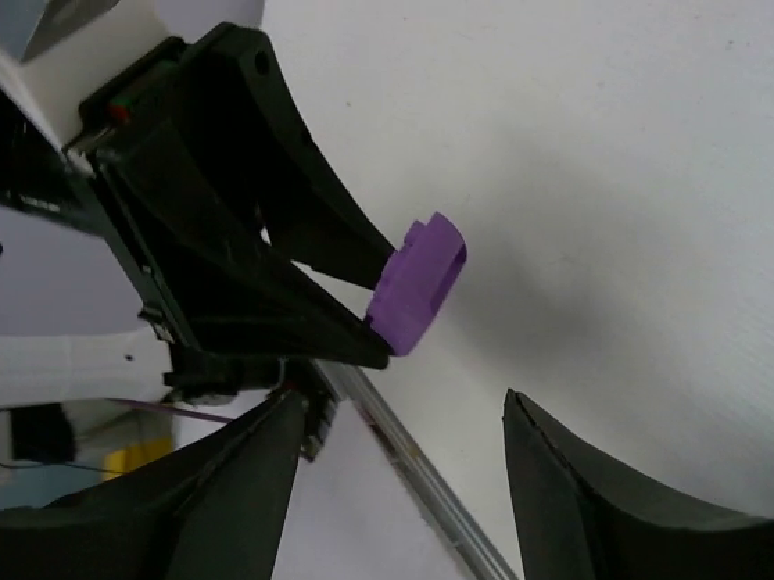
* **the purple lego near x=420, y=274 breadth:** 23 mm.
